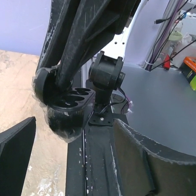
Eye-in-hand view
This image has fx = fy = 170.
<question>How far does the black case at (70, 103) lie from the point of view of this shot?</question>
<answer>0.106 m.</answer>
